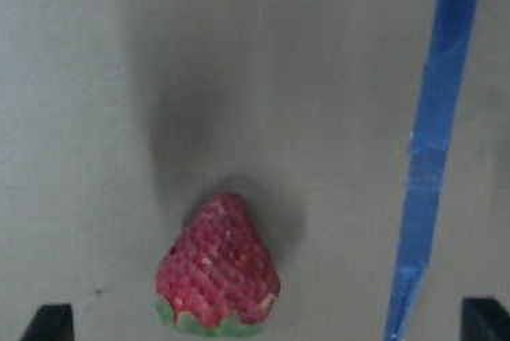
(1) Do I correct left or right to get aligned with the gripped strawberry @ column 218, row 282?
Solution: left
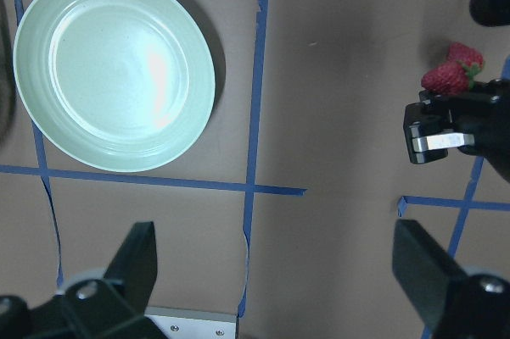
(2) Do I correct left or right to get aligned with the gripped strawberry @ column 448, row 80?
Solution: right
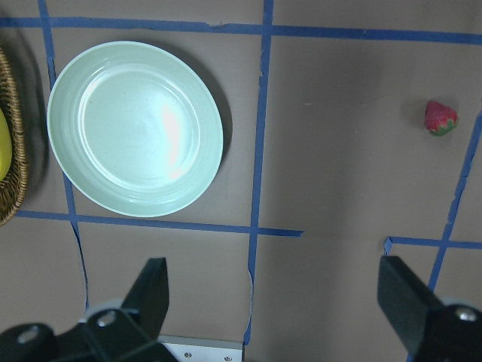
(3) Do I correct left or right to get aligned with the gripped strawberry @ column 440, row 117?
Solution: right
